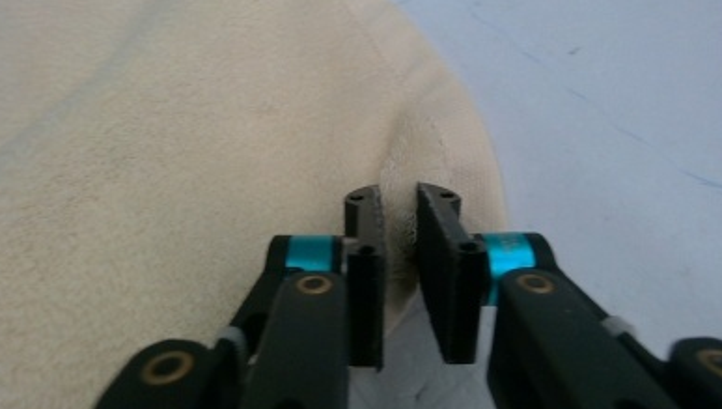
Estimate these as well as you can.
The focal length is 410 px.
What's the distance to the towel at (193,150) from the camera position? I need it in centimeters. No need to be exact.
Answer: Somewhere near 12 cm.
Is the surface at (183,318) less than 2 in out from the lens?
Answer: no
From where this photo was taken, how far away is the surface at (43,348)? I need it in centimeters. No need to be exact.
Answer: I'd say 9 cm.
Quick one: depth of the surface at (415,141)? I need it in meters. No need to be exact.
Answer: Roughly 0.11 m from the viewpoint.
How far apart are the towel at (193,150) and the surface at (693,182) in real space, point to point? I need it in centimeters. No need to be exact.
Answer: About 14 cm apart.
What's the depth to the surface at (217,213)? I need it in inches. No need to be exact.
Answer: Approximately 4 in.
